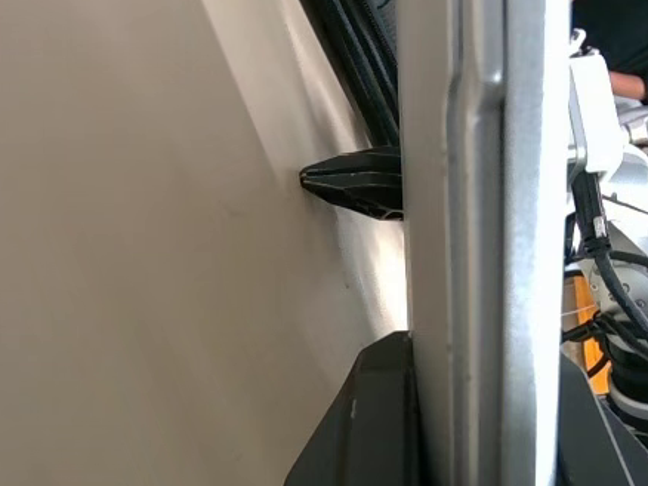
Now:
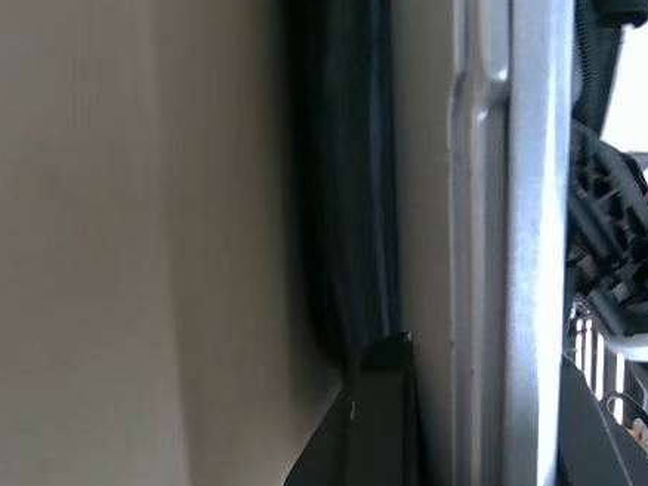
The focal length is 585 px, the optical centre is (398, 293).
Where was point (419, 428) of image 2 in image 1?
on the gripper
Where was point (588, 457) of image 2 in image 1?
on the gripper
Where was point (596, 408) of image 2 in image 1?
on the gripper
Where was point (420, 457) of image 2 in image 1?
on the gripper
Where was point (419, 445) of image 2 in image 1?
on the gripper
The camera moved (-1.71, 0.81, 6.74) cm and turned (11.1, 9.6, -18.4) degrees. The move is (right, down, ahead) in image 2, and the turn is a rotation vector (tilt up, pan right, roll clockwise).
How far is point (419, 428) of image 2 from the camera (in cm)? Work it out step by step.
Match in image 1: it moves with the camera, so can't triangulate
Depth by eye ≈ 7.3 cm
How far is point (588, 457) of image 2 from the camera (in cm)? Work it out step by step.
Match in image 1: it moves with the camera, so can't triangulate
Depth by eye ≈ 6.6 cm
